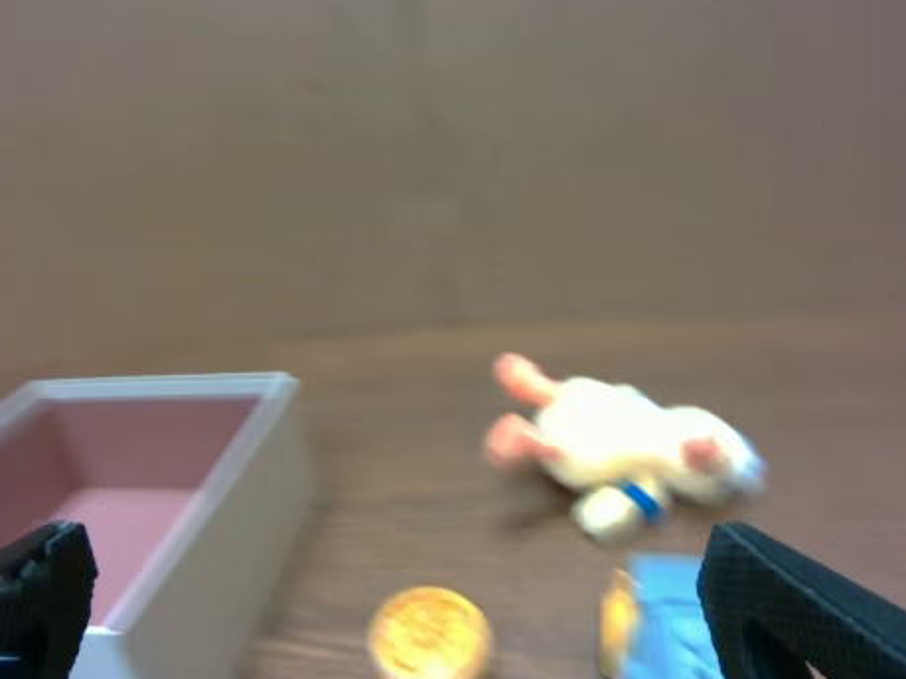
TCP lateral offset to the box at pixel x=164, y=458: 15.8 centimeters to the left
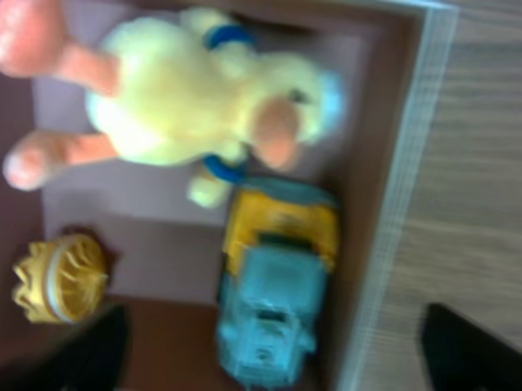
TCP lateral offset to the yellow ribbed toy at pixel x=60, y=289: 11.6 centimeters to the left
